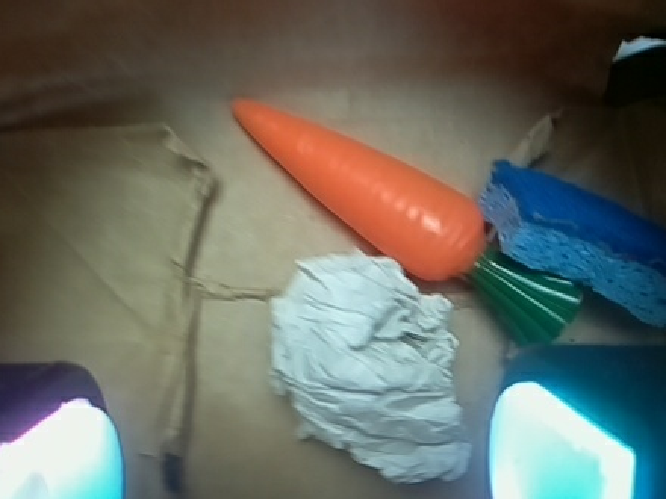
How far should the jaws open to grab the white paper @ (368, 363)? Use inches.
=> Roughly 1.9 inches
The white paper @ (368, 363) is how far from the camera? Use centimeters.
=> Roughly 11.8 centimeters
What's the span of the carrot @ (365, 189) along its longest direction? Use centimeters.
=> Roughly 8.3 centimeters
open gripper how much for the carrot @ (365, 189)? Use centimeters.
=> Roughly 2.4 centimeters
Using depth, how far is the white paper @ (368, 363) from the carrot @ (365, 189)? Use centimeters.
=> Roughly 5.6 centimeters
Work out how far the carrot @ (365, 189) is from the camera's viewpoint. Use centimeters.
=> Roughly 15.2 centimeters
